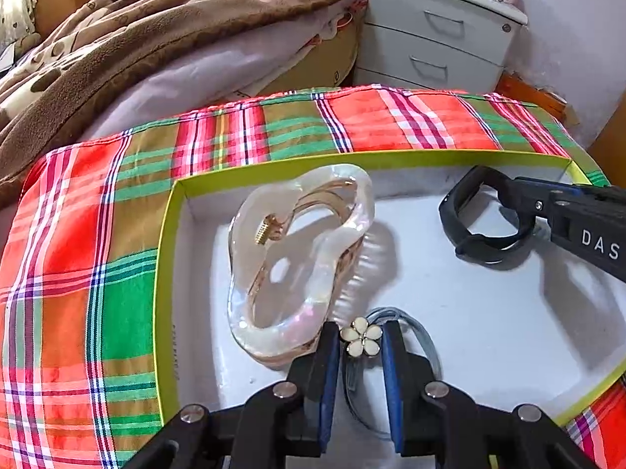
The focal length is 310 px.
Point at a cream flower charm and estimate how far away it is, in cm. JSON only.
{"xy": [362, 337], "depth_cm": 12.1}
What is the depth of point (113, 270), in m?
0.128
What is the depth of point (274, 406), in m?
0.069
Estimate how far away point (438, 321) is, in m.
0.142
